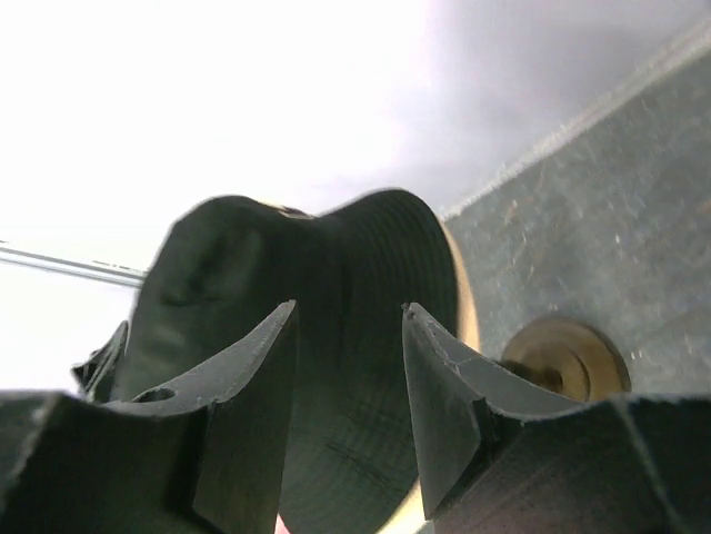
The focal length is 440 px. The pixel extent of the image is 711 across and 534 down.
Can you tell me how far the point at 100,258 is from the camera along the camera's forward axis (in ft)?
2.87

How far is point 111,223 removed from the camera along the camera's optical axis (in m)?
0.75

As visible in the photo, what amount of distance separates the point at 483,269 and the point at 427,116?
24.0cm

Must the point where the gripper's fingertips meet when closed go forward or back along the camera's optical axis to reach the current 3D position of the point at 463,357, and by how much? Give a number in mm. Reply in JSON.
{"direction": "back", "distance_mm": 53}

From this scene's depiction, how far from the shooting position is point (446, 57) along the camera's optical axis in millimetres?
468

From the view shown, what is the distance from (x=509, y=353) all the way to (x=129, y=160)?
22.69 inches

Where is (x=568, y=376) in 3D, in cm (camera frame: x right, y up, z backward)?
(23.4, -11.9, -47.4)

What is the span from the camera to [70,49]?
1.463 feet

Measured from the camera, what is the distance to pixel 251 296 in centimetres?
22.9

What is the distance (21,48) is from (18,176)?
257mm

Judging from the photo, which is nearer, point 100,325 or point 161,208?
point 161,208

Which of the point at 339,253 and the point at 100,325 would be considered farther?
the point at 100,325

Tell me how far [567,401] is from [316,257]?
0.663 ft

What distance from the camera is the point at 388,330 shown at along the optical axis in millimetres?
259

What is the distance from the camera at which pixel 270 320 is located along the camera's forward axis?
0.411 feet

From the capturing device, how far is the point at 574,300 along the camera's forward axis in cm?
51.6

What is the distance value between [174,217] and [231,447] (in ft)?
2.43

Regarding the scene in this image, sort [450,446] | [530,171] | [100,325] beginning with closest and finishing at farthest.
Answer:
[450,446], [530,171], [100,325]

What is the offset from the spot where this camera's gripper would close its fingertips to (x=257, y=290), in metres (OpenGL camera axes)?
(-0.050, 0.005, -0.081)

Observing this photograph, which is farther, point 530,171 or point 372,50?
point 530,171

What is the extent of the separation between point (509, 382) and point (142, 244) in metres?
0.86

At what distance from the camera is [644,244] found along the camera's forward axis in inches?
18.32

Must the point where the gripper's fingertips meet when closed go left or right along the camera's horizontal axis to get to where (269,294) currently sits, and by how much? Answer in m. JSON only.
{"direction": "left", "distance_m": 0.044}

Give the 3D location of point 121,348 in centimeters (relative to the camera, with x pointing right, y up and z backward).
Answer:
(-23.6, -8.1, -43.4)

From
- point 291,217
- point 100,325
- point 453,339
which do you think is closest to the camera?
point 453,339

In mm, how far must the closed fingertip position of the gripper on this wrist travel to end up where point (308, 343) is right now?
97

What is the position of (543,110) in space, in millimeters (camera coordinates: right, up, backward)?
(237, 198, -542)
